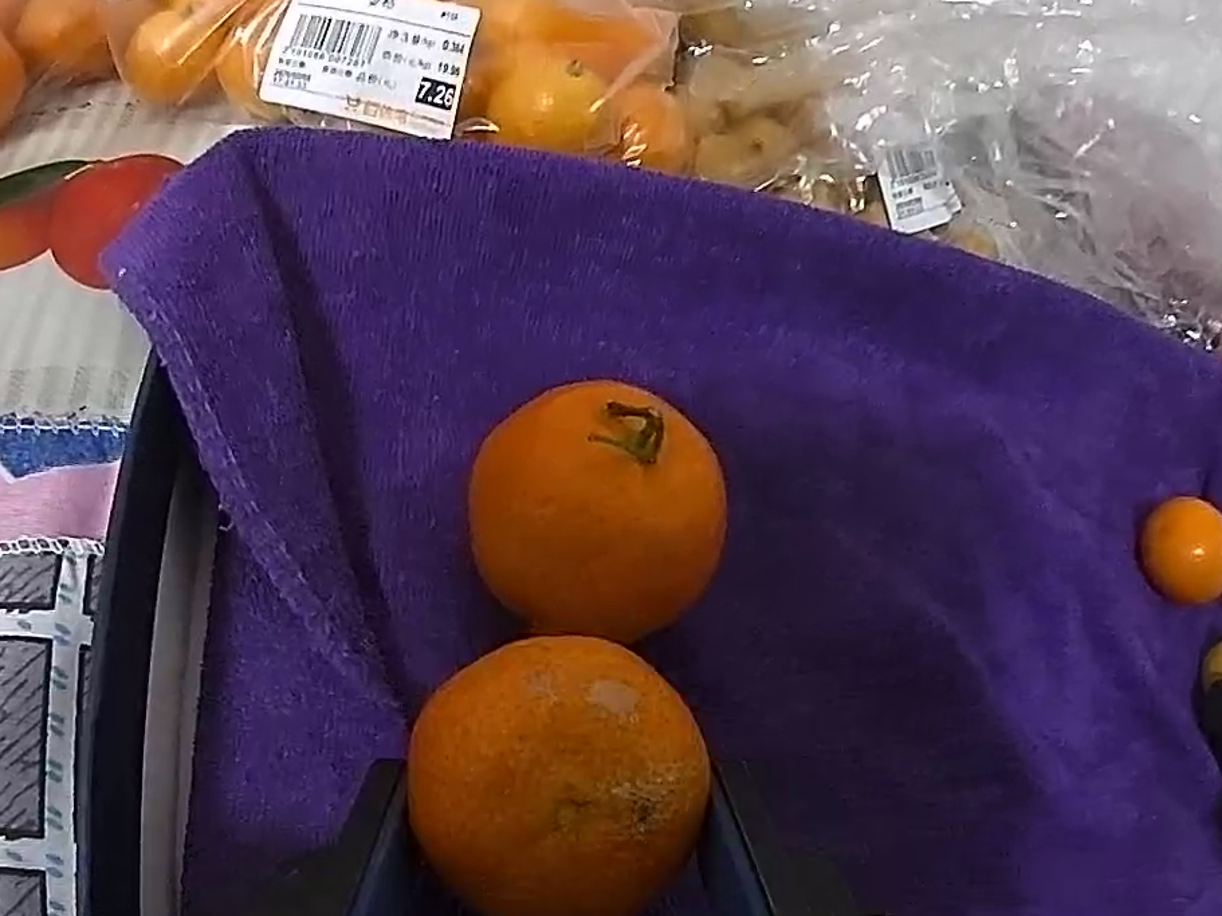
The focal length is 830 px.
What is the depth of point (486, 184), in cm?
15.4
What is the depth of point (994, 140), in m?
0.19
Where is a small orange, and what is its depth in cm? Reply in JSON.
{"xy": [1186, 546], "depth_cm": 18.5}
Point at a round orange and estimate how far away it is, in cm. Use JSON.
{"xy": [560, 777], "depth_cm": 9.6}
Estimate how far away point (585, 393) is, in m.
0.13
